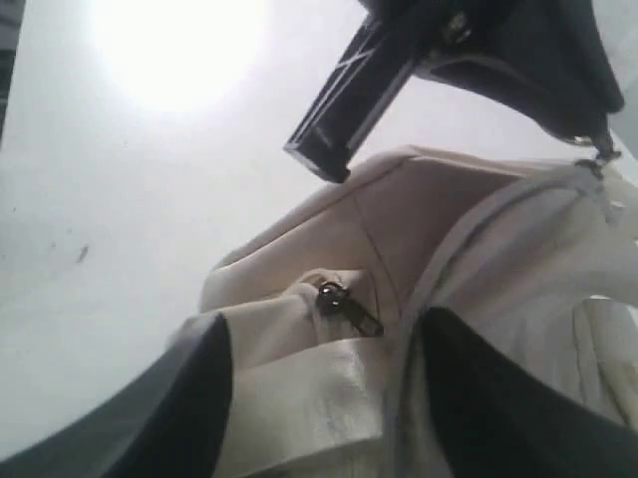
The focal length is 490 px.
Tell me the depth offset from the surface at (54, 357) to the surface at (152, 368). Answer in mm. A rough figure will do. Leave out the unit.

-250

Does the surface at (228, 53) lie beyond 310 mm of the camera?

Yes.

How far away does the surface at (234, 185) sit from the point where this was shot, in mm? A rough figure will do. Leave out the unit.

476

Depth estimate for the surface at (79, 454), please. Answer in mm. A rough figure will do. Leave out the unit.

65

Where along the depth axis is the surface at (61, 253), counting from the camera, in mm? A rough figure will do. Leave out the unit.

389

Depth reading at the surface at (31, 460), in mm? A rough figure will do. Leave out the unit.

64

